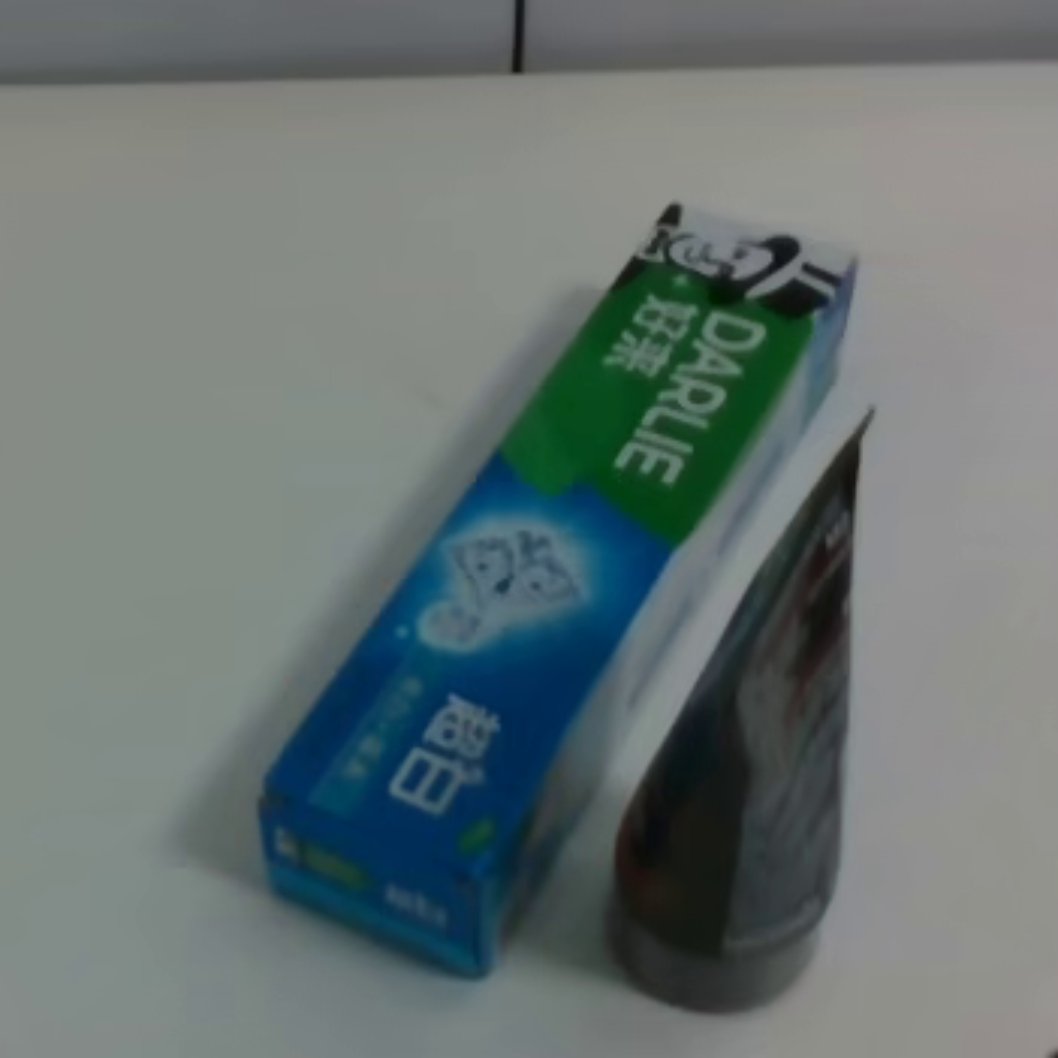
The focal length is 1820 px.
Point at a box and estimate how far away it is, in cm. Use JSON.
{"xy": [435, 782], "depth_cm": 40.5}
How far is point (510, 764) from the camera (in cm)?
40.7
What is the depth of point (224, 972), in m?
0.427
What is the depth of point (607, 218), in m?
0.611
